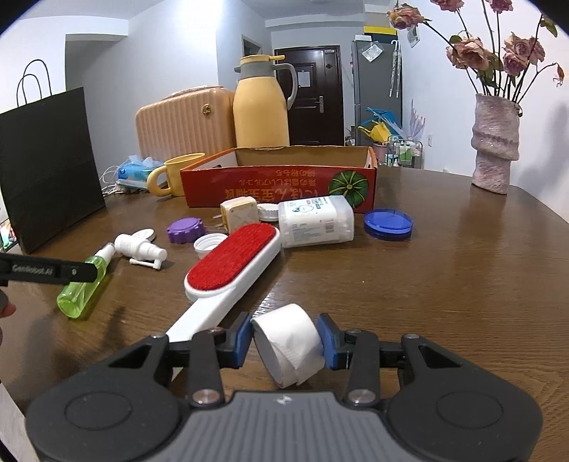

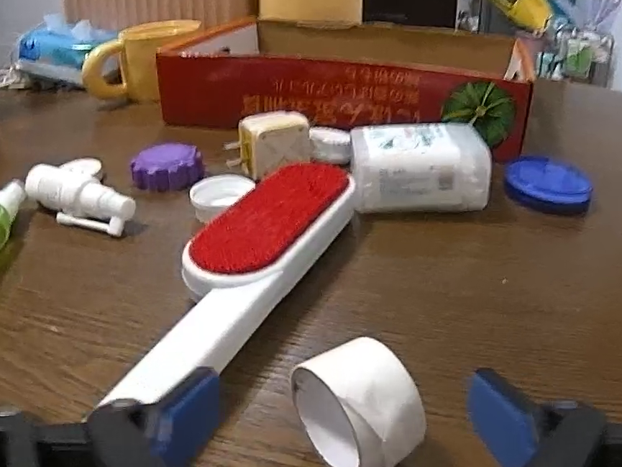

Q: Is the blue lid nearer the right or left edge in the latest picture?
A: right
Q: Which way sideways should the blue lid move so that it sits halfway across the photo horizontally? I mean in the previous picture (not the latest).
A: left
